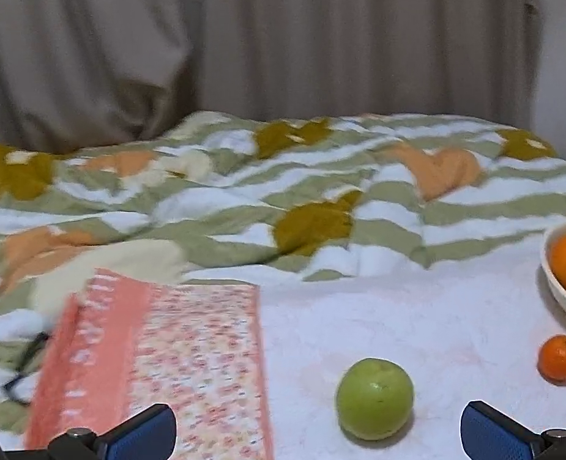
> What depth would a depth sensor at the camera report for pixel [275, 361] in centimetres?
34.9
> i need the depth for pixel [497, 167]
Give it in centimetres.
100.9
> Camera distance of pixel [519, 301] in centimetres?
37.6
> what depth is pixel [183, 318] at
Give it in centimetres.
40.5
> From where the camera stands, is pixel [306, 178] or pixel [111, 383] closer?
pixel [111, 383]
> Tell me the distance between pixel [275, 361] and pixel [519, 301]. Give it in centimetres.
22.9
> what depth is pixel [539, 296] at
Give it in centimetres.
37.9
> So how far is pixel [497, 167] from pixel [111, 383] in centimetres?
97.4
